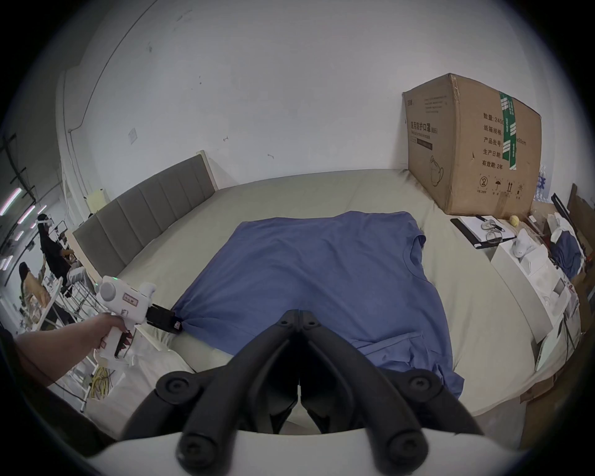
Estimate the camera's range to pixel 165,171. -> 0.924 meters.
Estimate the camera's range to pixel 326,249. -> 0.456 meters.
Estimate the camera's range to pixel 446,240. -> 0.392 meters.
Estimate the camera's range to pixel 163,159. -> 1.372 meters.
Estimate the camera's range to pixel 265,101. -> 0.929 meters.
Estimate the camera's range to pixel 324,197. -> 0.760 meters.
